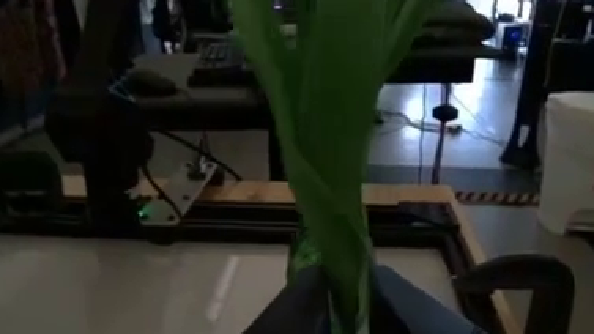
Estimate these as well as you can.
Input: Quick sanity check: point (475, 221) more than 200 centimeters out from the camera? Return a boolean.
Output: true
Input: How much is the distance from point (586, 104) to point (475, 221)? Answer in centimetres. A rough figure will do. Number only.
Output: 71
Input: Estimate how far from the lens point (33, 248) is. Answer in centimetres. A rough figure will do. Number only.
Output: 54
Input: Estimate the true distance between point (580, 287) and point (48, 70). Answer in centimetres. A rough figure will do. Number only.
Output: 375
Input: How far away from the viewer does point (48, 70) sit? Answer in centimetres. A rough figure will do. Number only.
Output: 389
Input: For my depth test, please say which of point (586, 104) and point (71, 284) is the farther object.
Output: point (586, 104)
